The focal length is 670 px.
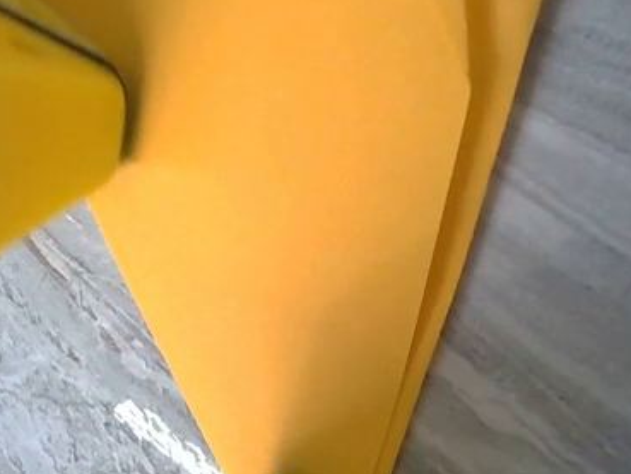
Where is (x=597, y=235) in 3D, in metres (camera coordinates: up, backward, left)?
(0.000, -0.065, -0.027)

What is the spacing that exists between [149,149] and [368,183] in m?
0.033

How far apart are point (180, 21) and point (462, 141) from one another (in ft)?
0.127

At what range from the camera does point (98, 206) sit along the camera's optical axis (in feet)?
0.327

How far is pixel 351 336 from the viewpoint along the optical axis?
8.0 cm

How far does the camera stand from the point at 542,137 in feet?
0.216

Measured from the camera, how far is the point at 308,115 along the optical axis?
0.076 metres

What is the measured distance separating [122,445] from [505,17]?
0.088 m

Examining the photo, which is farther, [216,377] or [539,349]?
[216,377]

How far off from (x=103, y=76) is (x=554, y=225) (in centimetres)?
5.7

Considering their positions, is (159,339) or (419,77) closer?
(419,77)

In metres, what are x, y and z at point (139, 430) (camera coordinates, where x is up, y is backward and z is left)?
(-0.032, -0.107, 0.029)

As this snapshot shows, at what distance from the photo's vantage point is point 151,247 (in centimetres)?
9.5

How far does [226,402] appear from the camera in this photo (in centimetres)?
9.3

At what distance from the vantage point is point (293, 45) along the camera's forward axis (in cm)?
7.6

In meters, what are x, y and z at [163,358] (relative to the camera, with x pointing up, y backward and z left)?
(-0.019, -0.100, 0.023)

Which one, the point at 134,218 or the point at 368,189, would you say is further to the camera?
the point at 134,218

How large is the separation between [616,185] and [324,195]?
3.0cm

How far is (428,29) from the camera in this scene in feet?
0.222

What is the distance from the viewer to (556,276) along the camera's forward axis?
0.222 feet
